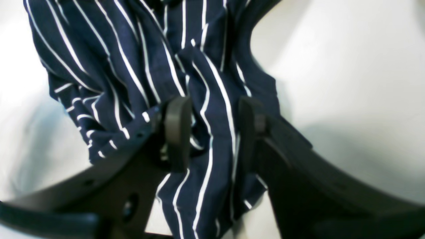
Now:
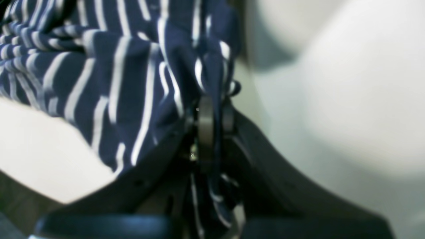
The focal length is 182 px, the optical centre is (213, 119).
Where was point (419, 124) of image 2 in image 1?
[369, 95]
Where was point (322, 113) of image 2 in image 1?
[300, 100]
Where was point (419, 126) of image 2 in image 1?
[369, 96]
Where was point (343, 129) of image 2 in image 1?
[318, 108]
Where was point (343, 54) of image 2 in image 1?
[305, 58]
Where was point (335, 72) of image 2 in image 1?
[302, 70]
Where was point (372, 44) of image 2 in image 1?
[322, 48]
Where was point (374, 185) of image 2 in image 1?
[351, 145]
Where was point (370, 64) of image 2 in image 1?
[324, 61]
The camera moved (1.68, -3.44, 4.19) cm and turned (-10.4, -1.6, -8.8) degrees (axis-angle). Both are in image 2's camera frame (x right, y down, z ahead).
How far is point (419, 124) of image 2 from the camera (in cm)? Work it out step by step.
In image 1: (369, 95)
Lens distortion: too large to triangulate
Depth by eye ≈ 12.4 cm
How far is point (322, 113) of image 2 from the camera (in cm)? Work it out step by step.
In image 1: (300, 100)
Lens distortion: small
Corrected for the turn = (300, 100) rotated by (10.4, 1.6, 8.8) degrees = (314, 80)
Parallax in y = 80 - 113 = -33 px
Pixels from centre = 80 - 119 = -39 px
Depth = (focal length * move down - pixels from centre * move ahead) / parallax = (182 * (-3.44) - (-39) * 4.19) / (-33) = (-626.08 - (-163.41)) / (-33) = -462.67 / (-33) = 14.0 cm
